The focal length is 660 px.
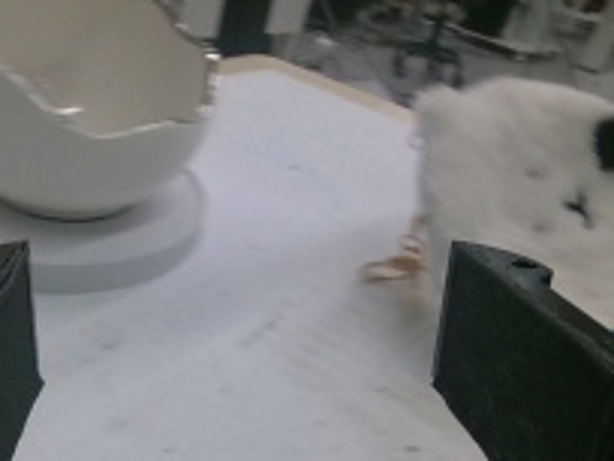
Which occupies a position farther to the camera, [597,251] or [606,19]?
[606,19]

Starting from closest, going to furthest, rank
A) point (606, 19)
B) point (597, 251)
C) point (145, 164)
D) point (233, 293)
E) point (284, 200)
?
point (145, 164) < point (233, 293) < point (597, 251) < point (284, 200) < point (606, 19)

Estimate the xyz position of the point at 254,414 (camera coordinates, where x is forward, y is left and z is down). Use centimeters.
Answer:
(24.2, 2.0, 6.9)

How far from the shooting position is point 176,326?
0.899ft

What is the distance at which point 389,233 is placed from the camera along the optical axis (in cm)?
41.4

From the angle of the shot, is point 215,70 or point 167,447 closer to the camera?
point 167,447

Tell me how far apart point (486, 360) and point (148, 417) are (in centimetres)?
15.6

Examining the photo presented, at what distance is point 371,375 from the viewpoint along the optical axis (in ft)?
0.935

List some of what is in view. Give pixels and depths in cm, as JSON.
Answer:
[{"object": "toy", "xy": [537, 191], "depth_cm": 33.3}]

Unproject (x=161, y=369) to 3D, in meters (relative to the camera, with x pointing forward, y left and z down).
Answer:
(0.249, 0.057, 0.054)

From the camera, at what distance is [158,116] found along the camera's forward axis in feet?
1.113

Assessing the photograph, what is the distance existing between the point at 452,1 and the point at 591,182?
12.140 ft

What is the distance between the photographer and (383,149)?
1.801ft

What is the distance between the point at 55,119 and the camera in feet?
0.799

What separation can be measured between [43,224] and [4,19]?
0.344 feet

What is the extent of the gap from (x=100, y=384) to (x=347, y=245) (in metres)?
0.189

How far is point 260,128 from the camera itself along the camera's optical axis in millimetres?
519

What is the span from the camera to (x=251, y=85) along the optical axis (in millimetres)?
609
